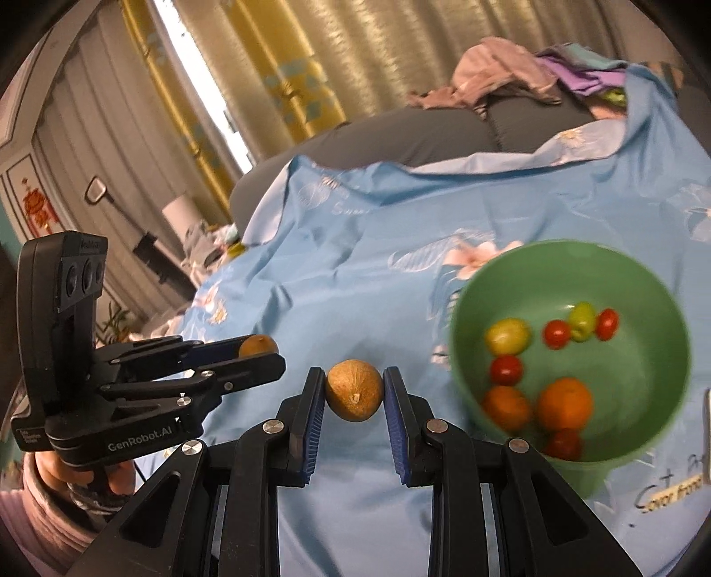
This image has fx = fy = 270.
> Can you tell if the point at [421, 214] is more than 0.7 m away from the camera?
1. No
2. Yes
1.
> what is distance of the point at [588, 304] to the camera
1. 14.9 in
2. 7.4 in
2.
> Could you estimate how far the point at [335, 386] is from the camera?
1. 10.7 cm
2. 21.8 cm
1.
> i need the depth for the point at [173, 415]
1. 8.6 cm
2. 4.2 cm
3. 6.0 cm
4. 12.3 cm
1.
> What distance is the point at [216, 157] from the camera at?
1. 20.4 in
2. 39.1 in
2.
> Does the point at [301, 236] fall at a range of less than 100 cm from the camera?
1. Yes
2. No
1.
